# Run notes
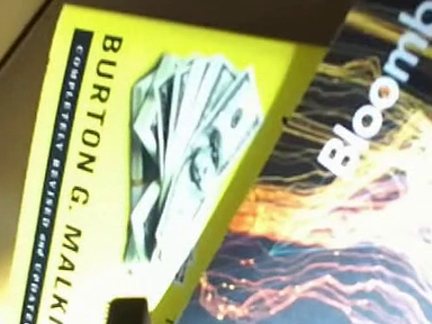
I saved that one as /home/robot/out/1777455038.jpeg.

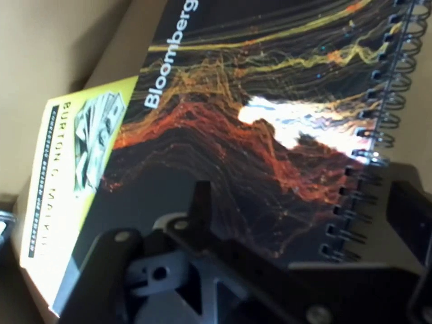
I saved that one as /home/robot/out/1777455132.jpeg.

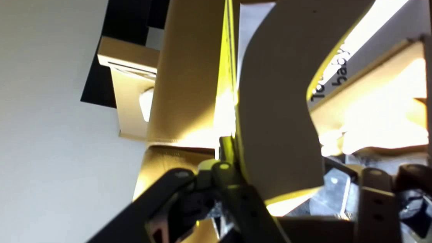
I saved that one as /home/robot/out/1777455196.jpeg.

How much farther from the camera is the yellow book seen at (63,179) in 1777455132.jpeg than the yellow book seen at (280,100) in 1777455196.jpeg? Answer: 117mm
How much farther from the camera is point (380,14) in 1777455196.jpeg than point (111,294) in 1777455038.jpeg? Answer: 185mm
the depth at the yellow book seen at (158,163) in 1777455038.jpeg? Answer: Approx. 277mm
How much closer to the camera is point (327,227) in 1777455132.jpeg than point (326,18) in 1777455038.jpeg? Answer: 169mm
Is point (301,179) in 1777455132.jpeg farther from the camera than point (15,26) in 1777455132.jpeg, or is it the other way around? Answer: Point (15,26) in 1777455132.jpeg
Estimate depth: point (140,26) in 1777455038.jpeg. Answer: Approx. 288mm
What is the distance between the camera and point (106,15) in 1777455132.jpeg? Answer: Approx. 379mm
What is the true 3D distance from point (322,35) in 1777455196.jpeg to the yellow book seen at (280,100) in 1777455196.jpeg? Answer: Approx. 43mm
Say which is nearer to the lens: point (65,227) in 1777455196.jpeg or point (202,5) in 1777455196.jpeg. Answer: Point (202,5) in 1777455196.jpeg
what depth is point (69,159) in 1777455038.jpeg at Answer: Approx. 305mm
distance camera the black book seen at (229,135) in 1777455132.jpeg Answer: Approx. 174mm
